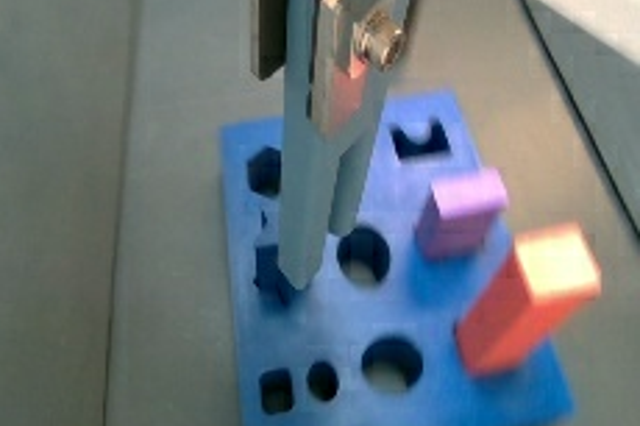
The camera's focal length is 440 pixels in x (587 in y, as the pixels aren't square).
(1) is the red block at <532, 299> thinner than 8 cm across
Return a boolean.
Solution: true
(2) What's the straight distance from the red block at <532, 299> over to the pink block at <466, 210>?
Solution: My estimate is 8.4 cm.
(3) What depth would a depth sensor at the camera report for the red block at <532, 299>?
Solution: Maybe 22.8 cm.
